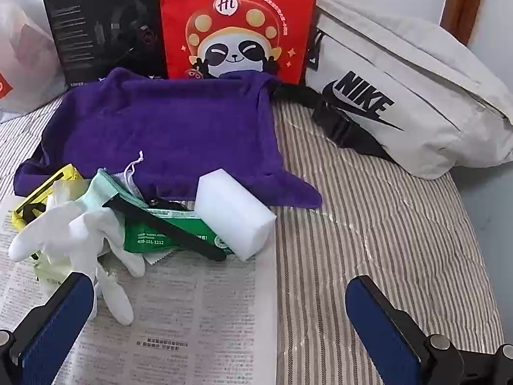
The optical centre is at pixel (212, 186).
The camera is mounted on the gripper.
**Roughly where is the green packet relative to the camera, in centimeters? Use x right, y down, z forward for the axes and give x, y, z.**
[-7.9, 4.9, 29.3]

